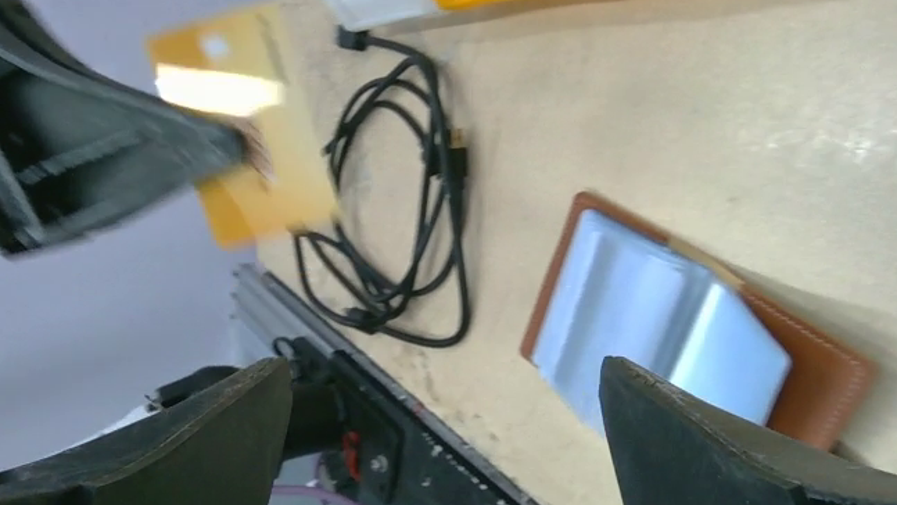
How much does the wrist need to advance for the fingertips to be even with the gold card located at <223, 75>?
12.8 centimeters
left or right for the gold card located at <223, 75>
left
